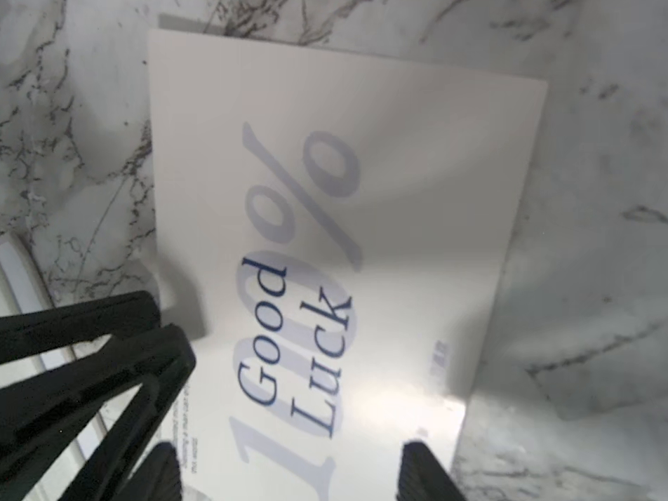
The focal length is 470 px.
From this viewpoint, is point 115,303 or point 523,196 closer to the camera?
point 523,196

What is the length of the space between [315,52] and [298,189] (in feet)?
0.098

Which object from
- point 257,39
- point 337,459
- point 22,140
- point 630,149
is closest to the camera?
point 630,149

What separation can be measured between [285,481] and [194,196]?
0.086 m

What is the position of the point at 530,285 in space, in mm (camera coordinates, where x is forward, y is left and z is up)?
(97, -38, -6)

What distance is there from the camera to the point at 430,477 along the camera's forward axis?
0.087 metres

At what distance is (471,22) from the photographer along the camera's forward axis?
8.6 cm

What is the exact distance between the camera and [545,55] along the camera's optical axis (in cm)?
8.3

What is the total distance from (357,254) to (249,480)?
8.9 centimetres

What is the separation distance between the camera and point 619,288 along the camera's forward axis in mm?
90

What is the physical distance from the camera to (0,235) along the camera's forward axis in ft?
0.611

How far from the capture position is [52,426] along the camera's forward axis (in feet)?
0.384

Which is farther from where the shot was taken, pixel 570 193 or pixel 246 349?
pixel 246 349

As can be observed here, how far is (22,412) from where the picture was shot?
111 mm

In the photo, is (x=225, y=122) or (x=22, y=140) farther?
(x=22, y=140)

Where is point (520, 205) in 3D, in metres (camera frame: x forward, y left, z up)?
(0.093, -0.035, 0.008)

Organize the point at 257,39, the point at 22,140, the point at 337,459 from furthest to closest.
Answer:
the point at 22,140, the point at 337,459, the point at 257,39

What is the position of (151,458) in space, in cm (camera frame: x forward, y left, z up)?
(8.8, 3.4, -3.6)

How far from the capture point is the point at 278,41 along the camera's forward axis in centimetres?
10.3

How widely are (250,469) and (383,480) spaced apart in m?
0.048

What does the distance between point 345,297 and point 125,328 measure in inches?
2.96

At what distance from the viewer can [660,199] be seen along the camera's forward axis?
0.273ft

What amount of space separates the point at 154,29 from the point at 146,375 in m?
0.089
